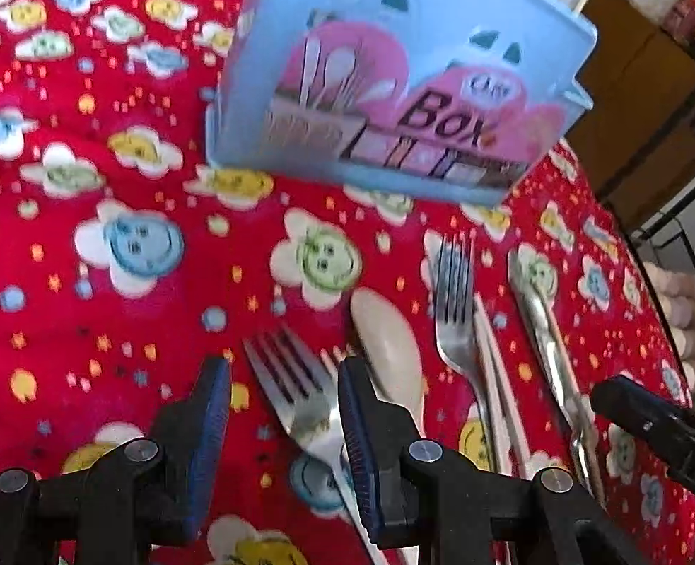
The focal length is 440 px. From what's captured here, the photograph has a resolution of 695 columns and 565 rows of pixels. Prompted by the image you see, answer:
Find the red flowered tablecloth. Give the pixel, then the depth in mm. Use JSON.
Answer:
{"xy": [13, 265], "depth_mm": 118}

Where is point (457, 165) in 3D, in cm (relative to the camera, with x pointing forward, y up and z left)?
(22.0, 6.0, -5.9)

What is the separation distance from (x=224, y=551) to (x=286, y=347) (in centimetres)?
7.8

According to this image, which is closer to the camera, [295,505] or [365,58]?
[295,505]

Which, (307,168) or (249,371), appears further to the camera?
(307,168)

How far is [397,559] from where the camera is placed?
136mm

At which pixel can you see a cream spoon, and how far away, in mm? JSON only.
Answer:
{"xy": [388, 344], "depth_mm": 169}

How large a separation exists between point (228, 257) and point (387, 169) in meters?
0.095

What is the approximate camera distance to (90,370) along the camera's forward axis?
12.2cm

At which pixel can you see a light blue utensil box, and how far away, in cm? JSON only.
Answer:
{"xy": [404, 52], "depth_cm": 15.3}

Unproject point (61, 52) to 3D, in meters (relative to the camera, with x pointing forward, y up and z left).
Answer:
(0.191, 0.136, 0.165)

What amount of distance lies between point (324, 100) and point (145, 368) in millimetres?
125

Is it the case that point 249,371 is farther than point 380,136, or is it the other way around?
point 380,136

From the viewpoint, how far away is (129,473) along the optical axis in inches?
2.72

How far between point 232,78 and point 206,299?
98 millimetres

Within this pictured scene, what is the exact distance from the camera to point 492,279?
23.2 centimetres

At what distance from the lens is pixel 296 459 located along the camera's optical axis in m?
0.141

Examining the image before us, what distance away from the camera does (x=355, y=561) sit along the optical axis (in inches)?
5.10

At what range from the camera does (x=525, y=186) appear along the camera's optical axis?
33.2 cm

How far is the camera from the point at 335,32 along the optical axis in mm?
143
